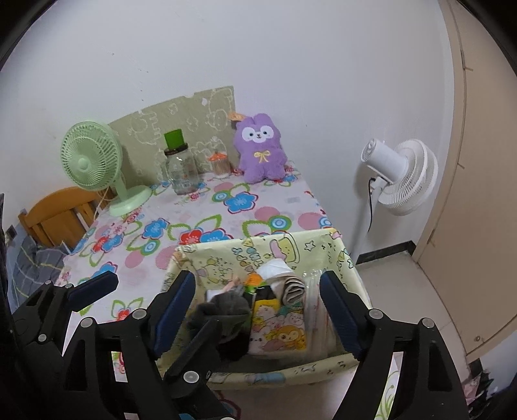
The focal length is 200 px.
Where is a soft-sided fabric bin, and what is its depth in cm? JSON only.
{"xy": [291, 255], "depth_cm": 23.4}
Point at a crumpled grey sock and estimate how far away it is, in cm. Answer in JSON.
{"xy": [223, 307], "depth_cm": 15.1}
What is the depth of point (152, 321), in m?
0.068
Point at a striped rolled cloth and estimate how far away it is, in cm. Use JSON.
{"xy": [292, 289], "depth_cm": 14.7}
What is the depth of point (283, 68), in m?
0.482
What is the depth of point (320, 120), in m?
0.592
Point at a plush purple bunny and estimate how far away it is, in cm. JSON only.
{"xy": [260, 147], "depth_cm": 51.8}
